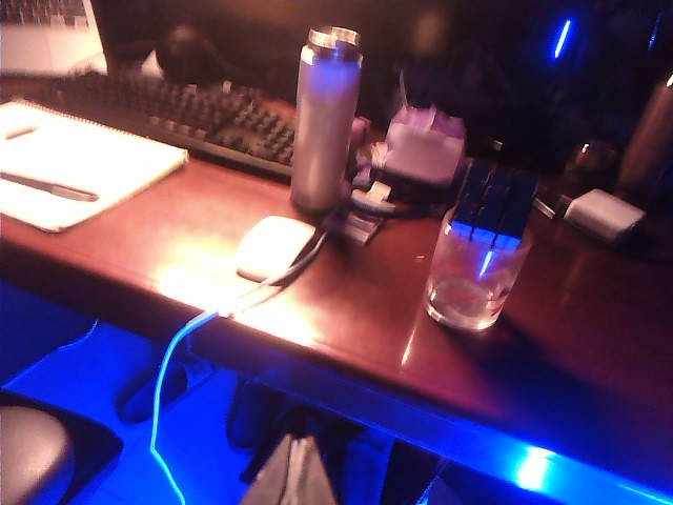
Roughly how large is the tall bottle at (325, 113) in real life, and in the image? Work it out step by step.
True size: about 20.7 cm
Endpoints: (315, 212), (334, 28)
Size in pixels = sqrt((334 - 315)^2 + (212 - 28)^2) = 185 px
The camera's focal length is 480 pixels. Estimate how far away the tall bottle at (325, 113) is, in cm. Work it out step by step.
Distance = focal length * true size / size in pixels = 480 * 20.7 / 185 = 53.7 cm
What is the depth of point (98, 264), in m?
0.451
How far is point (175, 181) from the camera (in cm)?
60.4
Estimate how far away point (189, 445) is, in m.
1.148
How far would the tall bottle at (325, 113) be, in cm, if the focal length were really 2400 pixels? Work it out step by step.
Distance = focal length * true size / size in pixels = 2400 * 20.7 / 185 = 268.5 cm
